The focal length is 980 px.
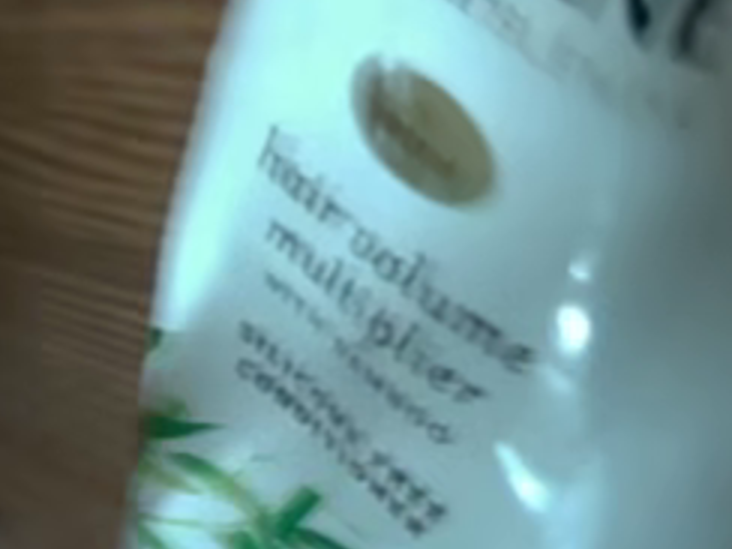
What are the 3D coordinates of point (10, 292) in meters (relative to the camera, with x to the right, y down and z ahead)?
(-0.072, 0.003, 0.201)

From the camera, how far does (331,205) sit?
83 millimetres

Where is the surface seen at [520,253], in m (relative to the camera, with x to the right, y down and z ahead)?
(0.012, -0.002, 0.076)

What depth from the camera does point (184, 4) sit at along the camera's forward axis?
0.13m

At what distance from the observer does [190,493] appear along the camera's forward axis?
0.11 meters

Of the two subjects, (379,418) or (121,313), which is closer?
(379,418)

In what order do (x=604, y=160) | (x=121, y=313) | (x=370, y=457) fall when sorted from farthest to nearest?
(x=121, y=313) > (x=370, y=457) > (x=604, y=160)

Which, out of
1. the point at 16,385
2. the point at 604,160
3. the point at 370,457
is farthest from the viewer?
the point at 16,385

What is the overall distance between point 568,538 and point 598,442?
0.035 feet

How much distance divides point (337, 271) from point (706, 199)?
0.03 metres

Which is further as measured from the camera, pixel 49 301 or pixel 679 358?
pixel 49 301

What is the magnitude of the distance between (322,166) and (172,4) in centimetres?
6.0

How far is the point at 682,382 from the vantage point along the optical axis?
0.257 feet

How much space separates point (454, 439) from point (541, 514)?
0.40 inches

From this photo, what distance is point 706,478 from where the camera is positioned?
83 mm

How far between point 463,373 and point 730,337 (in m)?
0.02

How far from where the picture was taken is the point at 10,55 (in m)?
0.16

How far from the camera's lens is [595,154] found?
0.07m

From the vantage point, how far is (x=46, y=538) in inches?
9.62

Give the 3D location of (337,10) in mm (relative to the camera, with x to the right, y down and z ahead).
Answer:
(-2, -21, 76)

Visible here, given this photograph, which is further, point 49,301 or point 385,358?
point 49,301

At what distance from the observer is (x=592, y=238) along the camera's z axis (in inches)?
2.89

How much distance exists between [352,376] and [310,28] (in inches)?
1.22
